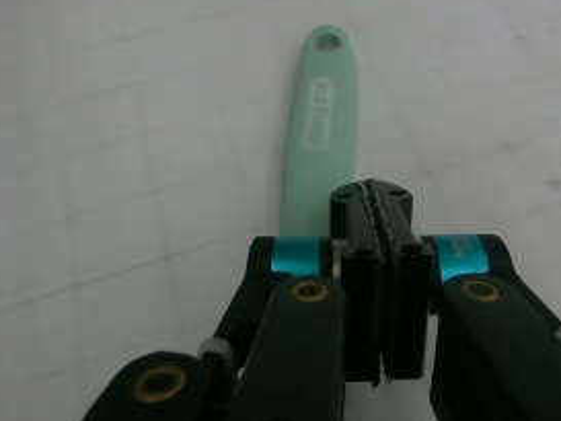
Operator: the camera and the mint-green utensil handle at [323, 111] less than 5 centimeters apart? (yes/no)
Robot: no
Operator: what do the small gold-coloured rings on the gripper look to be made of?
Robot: Brass or a similar metal
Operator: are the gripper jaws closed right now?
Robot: Yes, the two jaws are pressed together or very nearly so.
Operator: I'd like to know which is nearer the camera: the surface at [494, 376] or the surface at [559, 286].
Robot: the surface at [494, 376]
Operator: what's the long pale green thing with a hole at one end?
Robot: It looks like the handle of a utensil.
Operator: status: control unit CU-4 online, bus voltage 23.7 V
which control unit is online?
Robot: CU-4
